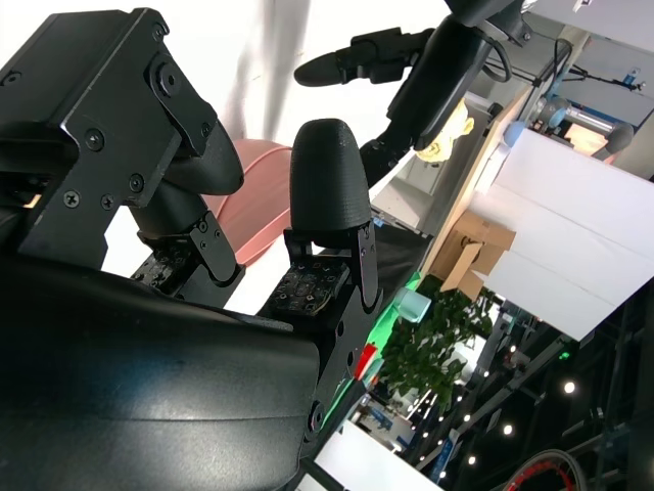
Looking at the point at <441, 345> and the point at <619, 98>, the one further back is the point at <441, 345>.
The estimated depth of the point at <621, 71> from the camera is 9.0 feet.
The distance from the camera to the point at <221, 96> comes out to 1.0 feet.
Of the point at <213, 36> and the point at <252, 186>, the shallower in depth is the point at <213, 36>.
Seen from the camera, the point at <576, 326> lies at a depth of 7.1 feet.
